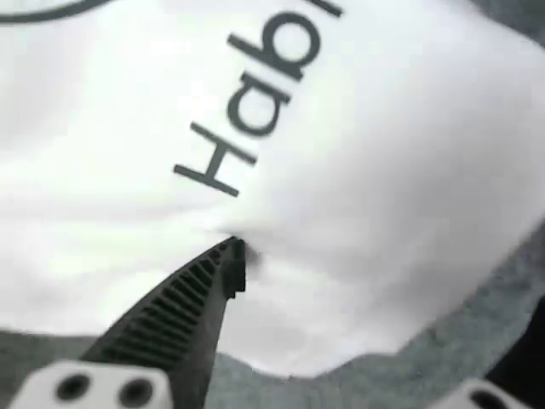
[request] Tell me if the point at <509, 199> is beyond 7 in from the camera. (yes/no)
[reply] No.
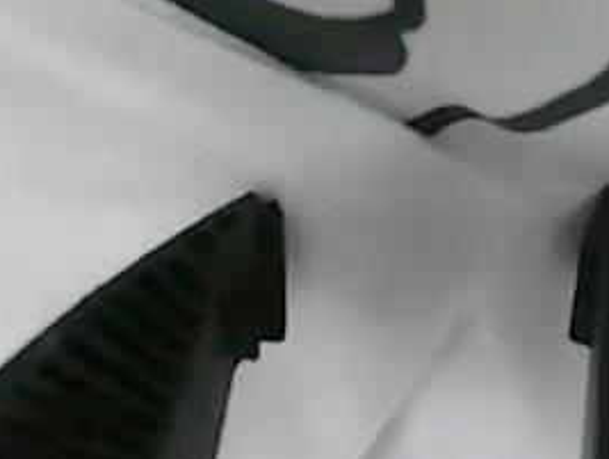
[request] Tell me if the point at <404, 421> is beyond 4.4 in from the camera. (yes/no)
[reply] Yes.
